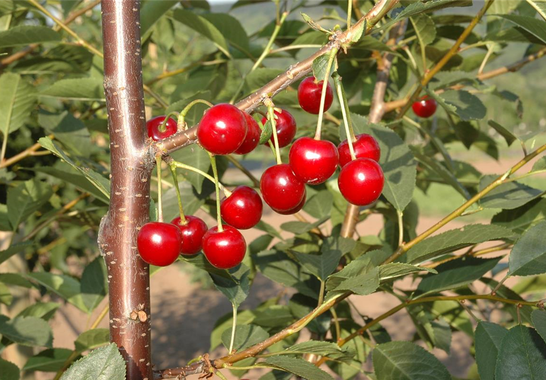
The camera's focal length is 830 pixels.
(1) how big is the green cherry stem at (324, 93) lengthwise
[A] 4 centimetres
[B] 2 centimetres
Solution: A
(2) Tell me the width of the red cherry at (222, 129) in the real world. No need to be exact.
Solution: 2 centimetres
(3) Which object lies further away from the lens, the green cherry stem at (324, 93) or the green leaf at (456, 240)?
[A] the green leaf
[B] the green cherry stem
Solution: A
